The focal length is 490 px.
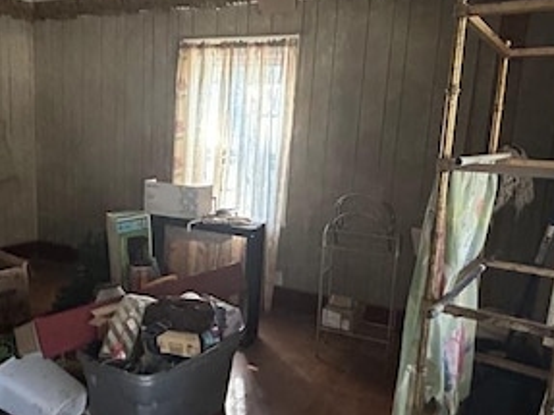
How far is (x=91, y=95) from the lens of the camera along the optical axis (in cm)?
433

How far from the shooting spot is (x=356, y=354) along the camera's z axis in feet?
10.3

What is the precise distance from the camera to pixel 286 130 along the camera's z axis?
361cm

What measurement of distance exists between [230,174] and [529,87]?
80.5 inches

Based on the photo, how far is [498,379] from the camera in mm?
2283

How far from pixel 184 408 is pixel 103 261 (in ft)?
6.76

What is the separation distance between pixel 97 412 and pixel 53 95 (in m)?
3.42

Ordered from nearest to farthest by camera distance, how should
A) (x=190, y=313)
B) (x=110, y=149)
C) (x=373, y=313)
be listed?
(x=190, y=313)
(x=373, y=313)
(x=110, y=149)

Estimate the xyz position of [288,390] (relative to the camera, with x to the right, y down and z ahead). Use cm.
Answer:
(5, 99, 263)

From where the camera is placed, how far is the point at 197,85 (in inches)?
152

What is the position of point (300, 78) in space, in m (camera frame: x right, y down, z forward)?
(0.14, -0.92, 3.59)

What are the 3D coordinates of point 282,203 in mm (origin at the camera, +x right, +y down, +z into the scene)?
(19, -24, 3689)

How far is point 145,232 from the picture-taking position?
11.7 ft

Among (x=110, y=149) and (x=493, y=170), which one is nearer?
(x=493, y=170)

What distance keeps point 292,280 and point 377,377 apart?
110 cm

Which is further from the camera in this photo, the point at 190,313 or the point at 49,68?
the point at 49,68

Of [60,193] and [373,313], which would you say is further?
[60,193]

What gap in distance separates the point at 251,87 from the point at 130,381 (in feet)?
8.11

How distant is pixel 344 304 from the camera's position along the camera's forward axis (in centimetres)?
329

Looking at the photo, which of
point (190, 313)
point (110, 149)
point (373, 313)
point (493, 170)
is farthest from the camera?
point (110, 149)

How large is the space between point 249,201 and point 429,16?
68.3 inches

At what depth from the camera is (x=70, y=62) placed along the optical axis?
4.38 meters

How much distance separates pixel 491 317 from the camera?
140 cm
